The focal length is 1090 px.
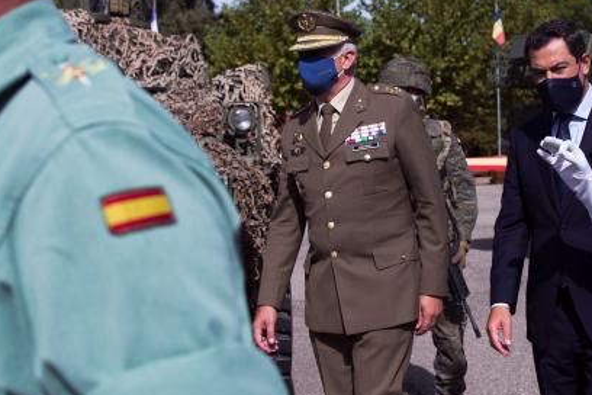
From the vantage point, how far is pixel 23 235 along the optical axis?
3.43 feet

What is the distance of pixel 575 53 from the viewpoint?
12.5 ft

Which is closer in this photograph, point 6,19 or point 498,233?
point 6,19

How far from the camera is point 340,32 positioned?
4.37 meters

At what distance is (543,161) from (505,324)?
2.00 ft

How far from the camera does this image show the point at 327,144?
4302 millimetres

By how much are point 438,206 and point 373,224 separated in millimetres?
275

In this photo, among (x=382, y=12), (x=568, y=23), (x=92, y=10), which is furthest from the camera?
(x=382, y=12)

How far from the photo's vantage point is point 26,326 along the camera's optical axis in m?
1.05

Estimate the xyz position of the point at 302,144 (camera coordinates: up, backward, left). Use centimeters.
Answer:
(22, -441, -3)

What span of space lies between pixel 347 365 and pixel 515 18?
25862mm

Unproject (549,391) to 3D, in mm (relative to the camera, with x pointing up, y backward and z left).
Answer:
(-681, -3790, -891)

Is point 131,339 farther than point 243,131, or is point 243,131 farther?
point 243,131

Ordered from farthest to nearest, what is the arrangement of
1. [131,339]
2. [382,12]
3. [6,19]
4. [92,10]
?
[382,12], [92,10], [6,19], [131,339]

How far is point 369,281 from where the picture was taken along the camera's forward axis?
4.15m

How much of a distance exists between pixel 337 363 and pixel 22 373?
3283 millimetres

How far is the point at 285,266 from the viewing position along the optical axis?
14.7 feet

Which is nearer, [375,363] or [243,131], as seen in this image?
[375,363]

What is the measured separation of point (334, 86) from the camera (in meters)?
4.36

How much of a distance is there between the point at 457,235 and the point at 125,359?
16.4 ft

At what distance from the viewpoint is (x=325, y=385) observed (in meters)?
4.34

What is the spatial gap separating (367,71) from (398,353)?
23839mm

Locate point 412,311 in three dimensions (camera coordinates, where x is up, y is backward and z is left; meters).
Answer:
(-0.44, -4.16, -0.45)
